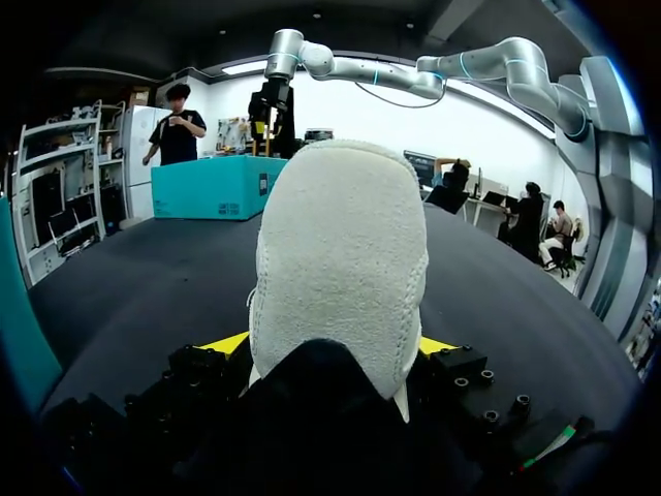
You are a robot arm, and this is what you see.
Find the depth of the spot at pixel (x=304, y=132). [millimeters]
2790 mm
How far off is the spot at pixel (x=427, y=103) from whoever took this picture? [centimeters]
243.8 cm
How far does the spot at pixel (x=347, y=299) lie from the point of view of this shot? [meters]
0.066 m
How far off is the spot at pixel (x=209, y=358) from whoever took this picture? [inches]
2.6 in
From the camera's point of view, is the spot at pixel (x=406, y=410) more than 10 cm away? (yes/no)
no
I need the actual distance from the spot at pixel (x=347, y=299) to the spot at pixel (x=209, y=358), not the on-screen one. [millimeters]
56 mm
